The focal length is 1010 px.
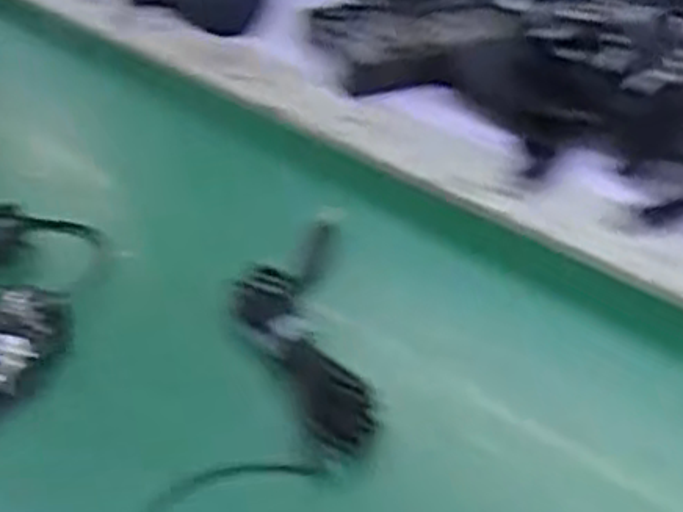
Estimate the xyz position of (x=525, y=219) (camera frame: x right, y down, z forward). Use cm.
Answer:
(10.0, -1.9, 59.7)

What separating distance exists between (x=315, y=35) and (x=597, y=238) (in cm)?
26.0

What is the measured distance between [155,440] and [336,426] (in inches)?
3.26

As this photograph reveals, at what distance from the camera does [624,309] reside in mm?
539

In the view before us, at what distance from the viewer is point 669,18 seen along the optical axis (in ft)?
2.109

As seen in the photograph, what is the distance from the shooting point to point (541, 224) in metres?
0.591

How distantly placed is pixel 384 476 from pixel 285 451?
0.044 meters

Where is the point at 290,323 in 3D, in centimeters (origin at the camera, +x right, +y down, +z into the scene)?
(-2.5, 3.3, 48.9)

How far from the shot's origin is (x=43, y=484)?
0.436 metres

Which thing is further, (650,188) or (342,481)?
(650,188)

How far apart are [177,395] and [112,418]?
0.033 metres

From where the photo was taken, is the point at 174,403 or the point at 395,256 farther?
the point at 395,256

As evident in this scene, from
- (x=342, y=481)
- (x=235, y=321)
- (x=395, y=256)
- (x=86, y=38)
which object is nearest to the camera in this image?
(x=342, y=481)

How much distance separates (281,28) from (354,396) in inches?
14.82

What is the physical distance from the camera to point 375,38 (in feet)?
2.291

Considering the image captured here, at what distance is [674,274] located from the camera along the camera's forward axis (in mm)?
564

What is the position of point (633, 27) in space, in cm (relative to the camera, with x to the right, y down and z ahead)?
(16.5, -13.1, 64.2)

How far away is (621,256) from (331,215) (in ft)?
0.501

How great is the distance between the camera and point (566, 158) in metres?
0.615

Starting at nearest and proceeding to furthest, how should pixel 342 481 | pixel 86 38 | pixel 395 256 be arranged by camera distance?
pixel 342 481 → pixel 395 256 → pixel 86 38

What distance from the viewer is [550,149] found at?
0.619 m

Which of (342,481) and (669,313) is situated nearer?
(342,481)

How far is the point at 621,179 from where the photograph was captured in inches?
24.02
